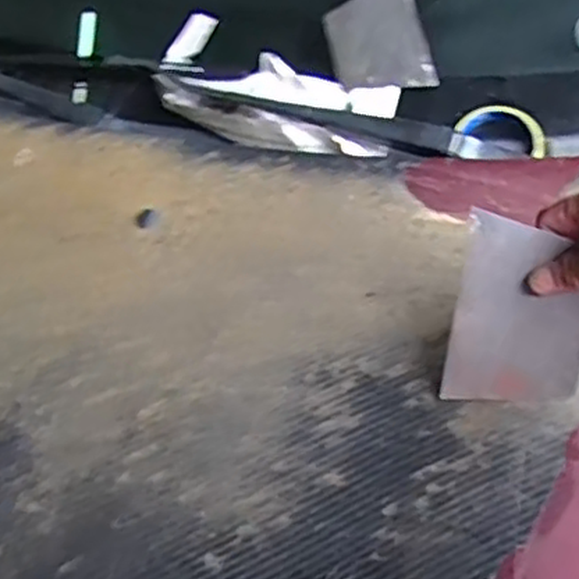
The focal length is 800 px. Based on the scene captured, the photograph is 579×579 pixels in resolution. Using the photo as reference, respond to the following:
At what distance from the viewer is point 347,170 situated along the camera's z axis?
2.527 ft

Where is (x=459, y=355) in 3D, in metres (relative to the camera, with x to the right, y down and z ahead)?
(0.129, 0.050, 0.595)

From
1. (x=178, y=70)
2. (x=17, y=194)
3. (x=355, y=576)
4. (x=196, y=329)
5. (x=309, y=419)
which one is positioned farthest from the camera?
(x=178, y=70)

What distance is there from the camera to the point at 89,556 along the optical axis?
593mm

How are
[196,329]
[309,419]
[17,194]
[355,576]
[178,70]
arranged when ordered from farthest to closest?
[178,70] → [17,194] → [196,329] → [309,419] → [355,576]

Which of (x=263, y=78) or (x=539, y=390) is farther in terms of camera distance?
(x=263, y=78)

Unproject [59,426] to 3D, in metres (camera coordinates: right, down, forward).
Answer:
(-0.183, 0.109, 0.651)

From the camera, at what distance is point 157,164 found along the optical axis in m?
0.81

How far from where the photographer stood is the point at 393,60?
864 millimetres

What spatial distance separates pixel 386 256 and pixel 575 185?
0.614 feet

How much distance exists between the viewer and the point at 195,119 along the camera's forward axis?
882 mm

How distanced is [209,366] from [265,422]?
0.237 feet

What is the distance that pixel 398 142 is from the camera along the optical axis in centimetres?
78.1

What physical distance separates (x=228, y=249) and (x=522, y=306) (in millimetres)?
277

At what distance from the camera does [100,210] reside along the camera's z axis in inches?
31.08

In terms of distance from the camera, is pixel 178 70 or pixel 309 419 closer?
pixel 309 419

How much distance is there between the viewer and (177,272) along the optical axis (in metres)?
0.73

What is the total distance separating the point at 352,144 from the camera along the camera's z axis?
0.79 m

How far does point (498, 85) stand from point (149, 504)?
535mm

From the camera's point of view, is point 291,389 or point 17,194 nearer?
point 291,389

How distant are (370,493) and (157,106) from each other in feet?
1.74

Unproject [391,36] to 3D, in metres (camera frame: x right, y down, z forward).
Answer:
(0.113, -0.281, 0.871)

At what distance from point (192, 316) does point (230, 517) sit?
0.18 m
